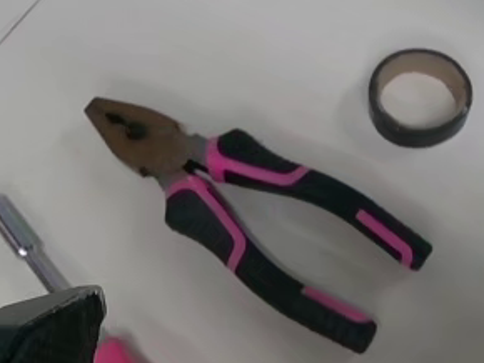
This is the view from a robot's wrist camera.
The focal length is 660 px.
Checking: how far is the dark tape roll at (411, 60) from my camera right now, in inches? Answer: 10.9 in
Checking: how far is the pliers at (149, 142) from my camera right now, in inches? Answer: 10.6 in
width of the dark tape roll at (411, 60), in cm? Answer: 4.1 cm
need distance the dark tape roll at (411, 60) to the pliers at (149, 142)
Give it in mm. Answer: 115 mm
